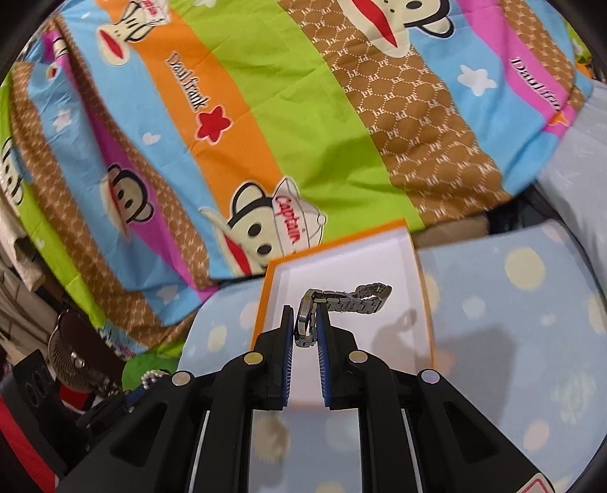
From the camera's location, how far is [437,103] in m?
0.23

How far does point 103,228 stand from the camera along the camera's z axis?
1.300 ft

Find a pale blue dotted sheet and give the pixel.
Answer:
(505,315)

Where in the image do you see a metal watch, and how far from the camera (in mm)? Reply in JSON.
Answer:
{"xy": [342, 302], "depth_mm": 132}

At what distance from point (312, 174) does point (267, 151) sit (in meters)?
0.08

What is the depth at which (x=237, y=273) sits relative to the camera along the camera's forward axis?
0.46m

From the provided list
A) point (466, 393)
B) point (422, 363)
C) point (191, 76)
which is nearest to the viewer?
point (466, 393)

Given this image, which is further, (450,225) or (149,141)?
(149,141)

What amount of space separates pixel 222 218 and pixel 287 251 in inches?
5.03

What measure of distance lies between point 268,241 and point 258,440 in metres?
0.30

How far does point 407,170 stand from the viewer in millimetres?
287

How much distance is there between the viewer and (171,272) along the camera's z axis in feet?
1.82

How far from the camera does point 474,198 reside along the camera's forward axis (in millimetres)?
242

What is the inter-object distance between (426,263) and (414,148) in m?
0.16

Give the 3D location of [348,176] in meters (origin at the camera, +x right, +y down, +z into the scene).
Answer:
(0.065, -0.118, 0.336)

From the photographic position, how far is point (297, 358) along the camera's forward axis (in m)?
0.27

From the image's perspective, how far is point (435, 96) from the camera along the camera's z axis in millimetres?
231

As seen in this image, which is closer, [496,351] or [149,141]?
[496,351]

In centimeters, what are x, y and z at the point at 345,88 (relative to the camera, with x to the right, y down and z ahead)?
(5.9, -23.9, 27.2)
